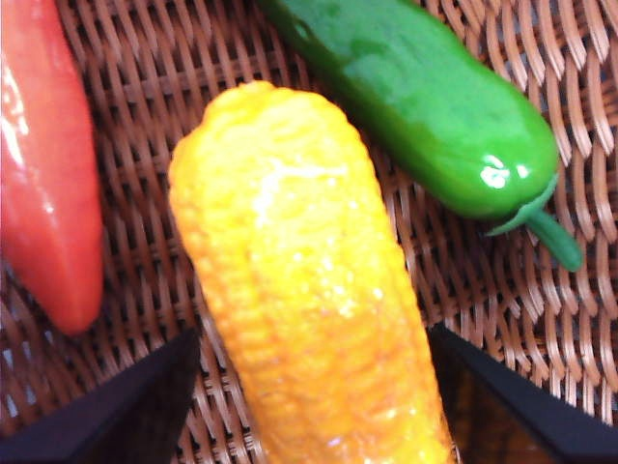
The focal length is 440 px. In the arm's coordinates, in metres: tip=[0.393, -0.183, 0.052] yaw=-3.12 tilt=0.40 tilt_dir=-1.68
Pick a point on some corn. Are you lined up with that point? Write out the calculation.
Corn: pixel (299, 279)
Going straight down, the gripper lands at: (319, 337)
Offset right in the picture ≈ -0.006 m
Offset up in the picture ≈ 0.018 m
Picture right, in the arm's axes = (cos(yaw), sin(yaw)) = (cos(-3.12), sin(-3.12)) = (-1.000, -0.022)
Picture up, in the arm's axes = (-sin(yaw), cos(yaw)) = (0.022, -1.000)
Move = offset right × picture right + offset up × picture up = -0.006 × (-1.000, -0.022) + 0.018 × (0.022, -1.000) = (0.006, -0.018) m
Goal = tip + move = (0.393, -0.183) + (0.006, -0.018) = (0.399, -0.201) m
Length of the move = √(0.006² + (-0.018)²) = 0.019 m
Lined up (within 0.02 m)? 0.019 < 0.02, so yes
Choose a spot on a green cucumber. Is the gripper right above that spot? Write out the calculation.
Green cucumber: pixel (426, 106)
Going straight down, the gripper lands at: (319, 337)
Offset right in the picture ≈ 0.025 m
Offset up in the picture ≈ 0.058 m
Picture right, in the arm's axes = (cos(yaw), sin(yaw)) = (cos(-3.12), sin(-3.12)) = (-1.000, -0.022)
Picture up, in the arm's axes = (-sin(yaw), cos(yaw)) = (0.022, -1.000)
Move = offset right × picture right + offset up × picture up = 0.025 × (-1.000, -0.022) + 0.058 × (0.022, -1.000) = (-0.024, -0.059) m
Goal = tip + move = (0.393, -0.183) + (-0.024, -0.059) = (0.369, -0.242) m
Length of the move = √((-0.024)² + (-0.059)²) = 0.064 m
Lined up (within 0.02 m)? 0.064 ≥ 0.02, so no
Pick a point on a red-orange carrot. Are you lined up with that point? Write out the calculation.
Red-orange carrot: pixel (43, 174)
Going straight down, the gripper lands at: (319, 337)
Offset right in the picture ≈ -0.067 m
Offset up in the picture ≈ 0.042 m
Picture right, in the arm's axes = (cos(yaw), sin(yaw)) = (cos(-3.12), sin(-3.12)) = (-1.000, -0.022)
Picture up, in the arm's axes = (-sin(yaw), cos(yaw)) = (0.022, -1.000)
Move = offset right × picture right + offset up × picture up = -0.067 × (-1.000, -0.022) + 0.042 × (0.022, -1.000) = (0.068, -0.041) m
Goal = tip + move = (0.393, -0.183) + (0.068, -0.041) = (0.461, -0.224) m
Length of the move = √(0.068² + (-0.041)²) = 0.079 m
Lined up (within 0.02 m)? 0.079 ≥ 0.02, so no
